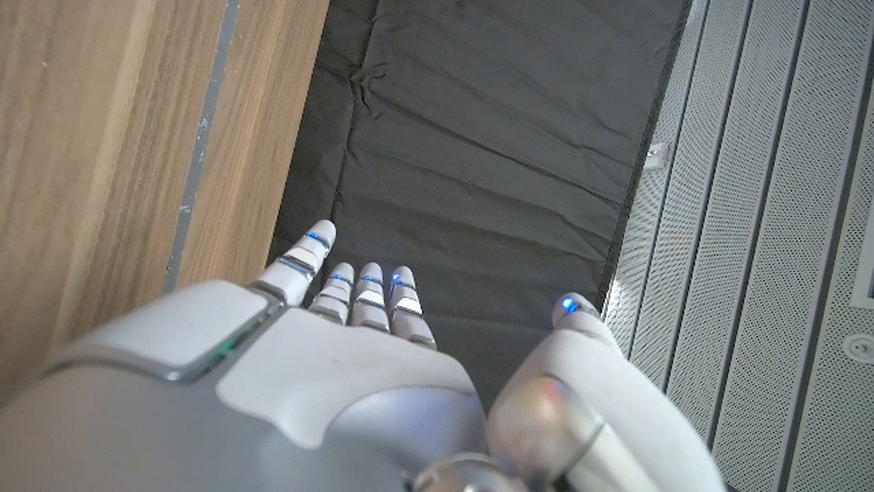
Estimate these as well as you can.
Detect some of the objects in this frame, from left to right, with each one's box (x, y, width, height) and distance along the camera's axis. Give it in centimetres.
brown wooden cabinet: [0, 0, 328, 402]; 18.1 cm
gray perforated metal panel: [605, 0, 102, 355]; 160.2 cm
gray perforated metal panel: [631, 1, 117, 386]; 140.4 cm
gray perforated metal panel: [668, 0, 138, 440]; 122.5 cm

